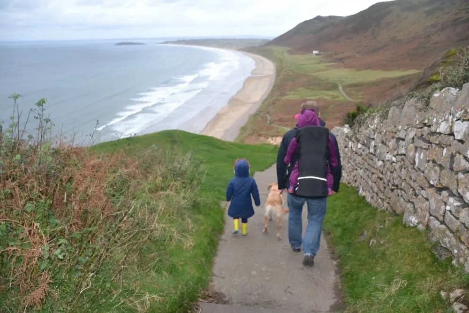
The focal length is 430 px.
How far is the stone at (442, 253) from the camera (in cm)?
409.8
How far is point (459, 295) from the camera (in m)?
3.44
